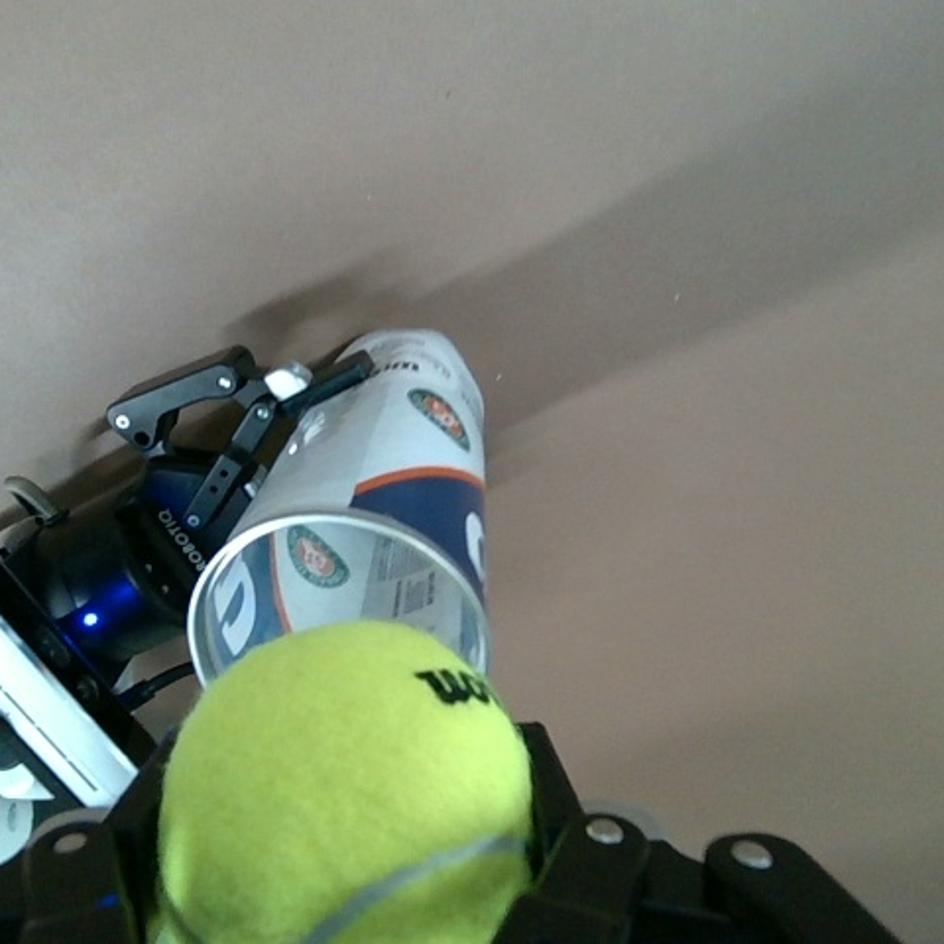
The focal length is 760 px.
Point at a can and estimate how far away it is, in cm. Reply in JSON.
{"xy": [309, 569], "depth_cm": 21.7}
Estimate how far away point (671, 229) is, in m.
0.332
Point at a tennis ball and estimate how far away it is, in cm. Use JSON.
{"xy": [349, 777], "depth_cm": 10.8}
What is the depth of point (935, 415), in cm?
37.0
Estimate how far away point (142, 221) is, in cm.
33.9
